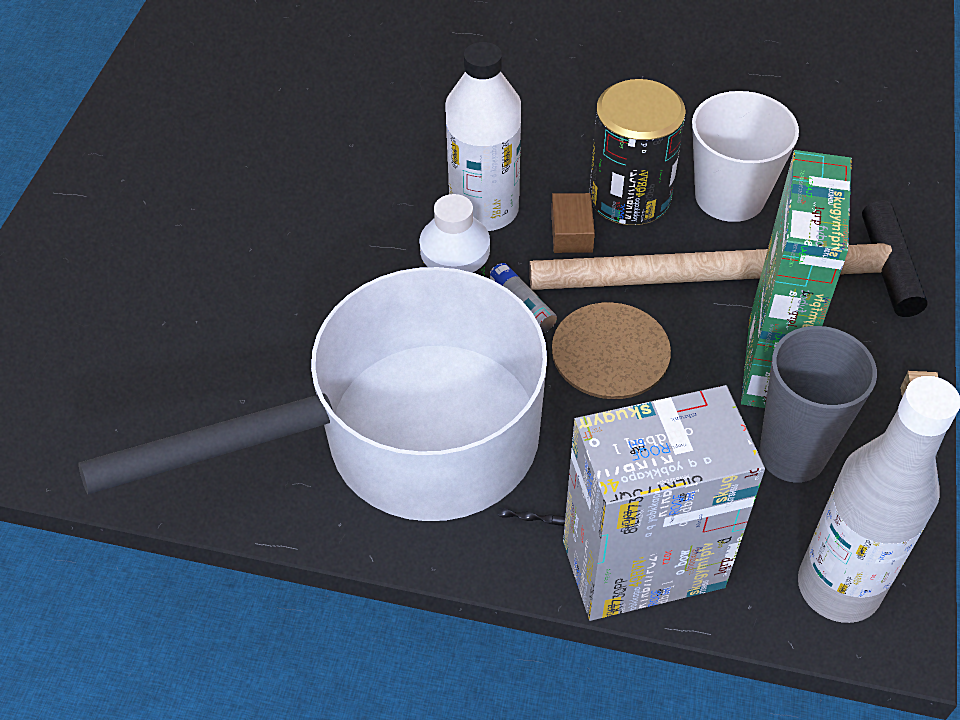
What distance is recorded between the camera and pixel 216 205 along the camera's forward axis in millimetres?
1102

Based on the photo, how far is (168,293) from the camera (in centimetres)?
103.9

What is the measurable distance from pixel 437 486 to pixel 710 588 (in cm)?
20.7

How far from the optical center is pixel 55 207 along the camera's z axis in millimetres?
1102

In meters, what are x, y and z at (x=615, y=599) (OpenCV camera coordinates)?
(0.093, 0.165, 0.835)

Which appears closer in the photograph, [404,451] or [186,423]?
[404,451]

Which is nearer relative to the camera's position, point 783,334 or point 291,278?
point 783,334

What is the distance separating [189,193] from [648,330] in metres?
0.438

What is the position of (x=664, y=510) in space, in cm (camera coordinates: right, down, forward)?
(11.4, 9.3, 74.9)

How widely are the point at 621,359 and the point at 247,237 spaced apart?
0.351m

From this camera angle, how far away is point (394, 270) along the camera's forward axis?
1.052 m

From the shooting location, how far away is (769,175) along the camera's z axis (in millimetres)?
1031

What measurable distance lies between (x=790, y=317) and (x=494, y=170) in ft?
0.949

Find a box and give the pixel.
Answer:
(658, 500)

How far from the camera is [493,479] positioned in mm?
880

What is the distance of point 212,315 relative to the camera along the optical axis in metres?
1.024

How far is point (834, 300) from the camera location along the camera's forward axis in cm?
102.7
